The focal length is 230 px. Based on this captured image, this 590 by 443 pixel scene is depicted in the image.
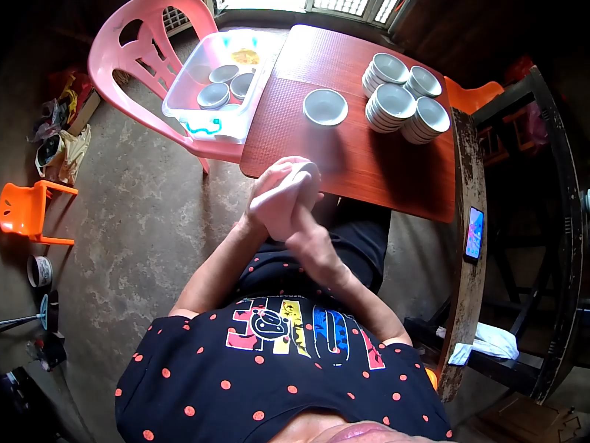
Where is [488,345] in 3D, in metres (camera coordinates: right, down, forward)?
(0.628, 0.417, 0.461)

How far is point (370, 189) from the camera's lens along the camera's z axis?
50.8 cm

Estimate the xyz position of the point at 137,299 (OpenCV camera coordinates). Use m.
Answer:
(-0.824, 0.403, 0.925)

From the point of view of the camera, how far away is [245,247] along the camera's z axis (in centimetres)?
34.5

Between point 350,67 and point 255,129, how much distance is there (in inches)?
13.79

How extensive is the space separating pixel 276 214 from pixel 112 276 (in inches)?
47.02

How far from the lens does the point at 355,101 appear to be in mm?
537

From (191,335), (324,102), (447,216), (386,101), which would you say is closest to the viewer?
(191,335)

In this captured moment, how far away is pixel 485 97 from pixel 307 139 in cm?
115.6

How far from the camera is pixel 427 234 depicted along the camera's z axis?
109.7cm

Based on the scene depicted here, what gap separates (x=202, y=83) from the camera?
577 millimetres

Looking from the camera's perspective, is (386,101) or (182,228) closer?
(386,101)

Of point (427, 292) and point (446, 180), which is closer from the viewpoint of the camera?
point (446, 180)

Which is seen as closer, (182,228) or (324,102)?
(324,102)

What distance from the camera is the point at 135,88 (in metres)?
1.027

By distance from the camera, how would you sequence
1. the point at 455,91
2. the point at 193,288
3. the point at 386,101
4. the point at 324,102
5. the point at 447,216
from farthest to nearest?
the point at 455,91 → the point at 447,216 → the point at 324,102 → the point at 386,101 → the point at 193,288

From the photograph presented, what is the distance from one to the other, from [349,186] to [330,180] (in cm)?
4.6

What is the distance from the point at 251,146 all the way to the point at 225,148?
0.179 m

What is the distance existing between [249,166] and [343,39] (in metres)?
0.533

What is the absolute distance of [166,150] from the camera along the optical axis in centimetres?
104.1

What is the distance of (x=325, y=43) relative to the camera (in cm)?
55.2

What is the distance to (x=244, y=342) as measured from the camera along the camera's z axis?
0.742 ft

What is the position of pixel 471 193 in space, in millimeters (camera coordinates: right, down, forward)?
(582, -92, 582)
